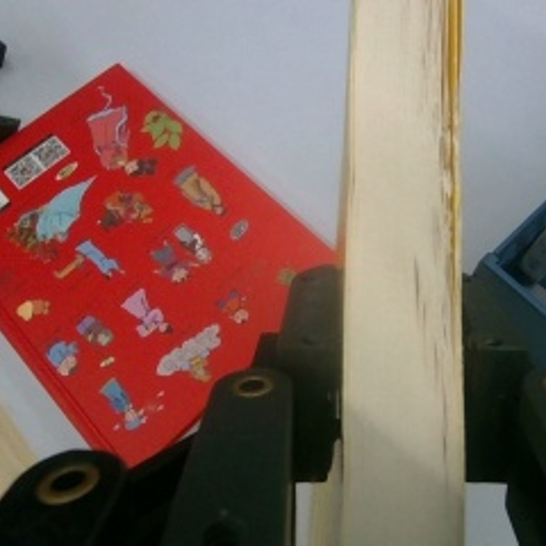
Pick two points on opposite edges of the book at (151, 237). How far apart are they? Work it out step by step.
Physical size ≈ 17.5 cm
Opposite edges: (14, 347), (238, 168)
Size in pixels = √((238 − 14)² + (347 − 168)²) = 287 px
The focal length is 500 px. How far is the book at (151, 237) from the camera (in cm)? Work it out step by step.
Distance = focal length × physical size / size in pixels = 500 × 17.5 / 287 = 30.5 cm
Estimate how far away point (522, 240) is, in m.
0.243
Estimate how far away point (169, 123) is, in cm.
34.6
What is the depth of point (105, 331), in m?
0.292
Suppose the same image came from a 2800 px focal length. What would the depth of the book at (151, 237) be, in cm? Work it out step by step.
Distance = focal length × physical size / size in pixels = 2800 × 17.5 / 287 = 170.7 cm
